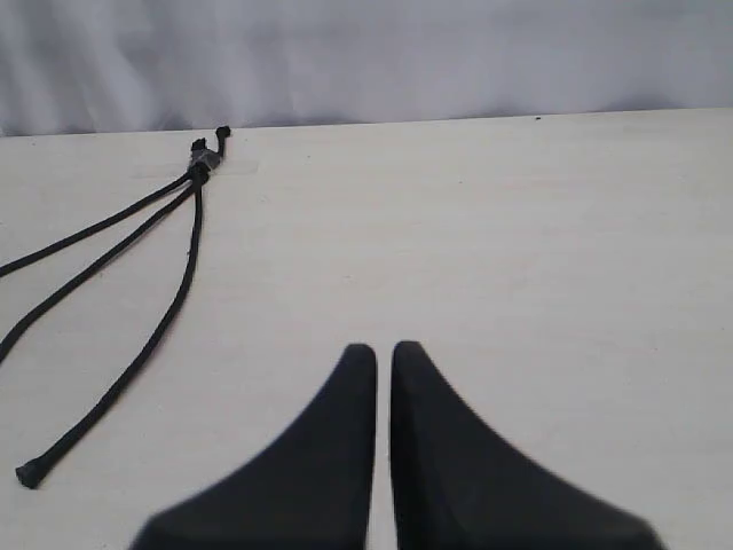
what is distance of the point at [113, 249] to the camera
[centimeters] 48.8
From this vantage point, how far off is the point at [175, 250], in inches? 19.2
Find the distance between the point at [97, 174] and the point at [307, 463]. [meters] 0.624
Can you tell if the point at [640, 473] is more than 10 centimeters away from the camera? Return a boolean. True
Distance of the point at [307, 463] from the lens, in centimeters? 7.0
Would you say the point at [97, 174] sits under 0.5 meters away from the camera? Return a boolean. False
